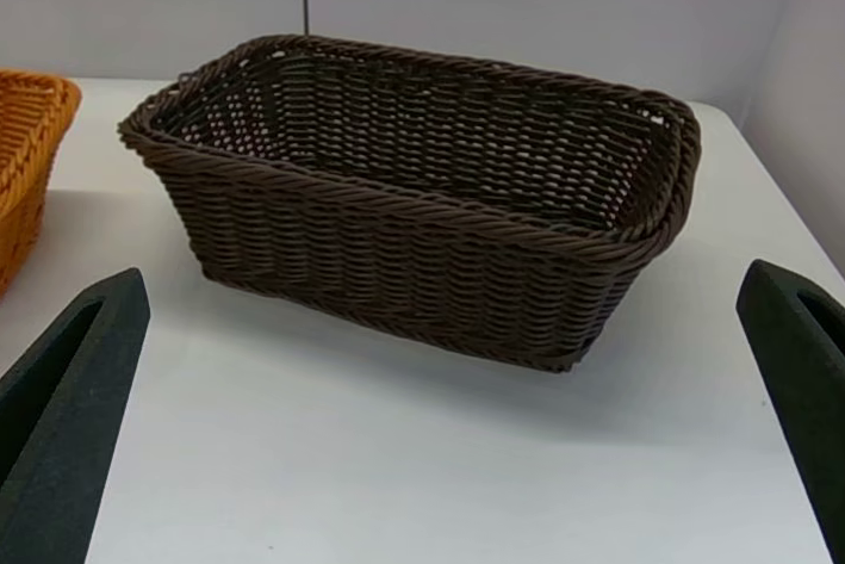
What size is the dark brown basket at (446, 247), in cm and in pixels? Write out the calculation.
Real size ≈ 26.6 cm
Edges: (122, 135), (668, 244)
Size in the image = √((668 - 122)² + (244 - 135)²) = 557 px
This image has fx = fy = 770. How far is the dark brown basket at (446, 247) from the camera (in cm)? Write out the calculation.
Distance = focal length · real size / size in the image = 770 · 26.6 / 557 = 36.8 cm
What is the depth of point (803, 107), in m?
0.589
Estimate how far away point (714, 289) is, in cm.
44.5
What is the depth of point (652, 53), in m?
0.662
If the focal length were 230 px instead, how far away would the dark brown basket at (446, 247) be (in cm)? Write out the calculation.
Distance = focal length · real size / size in the image = 230 · 26.6 / 557 = 11.0 cm
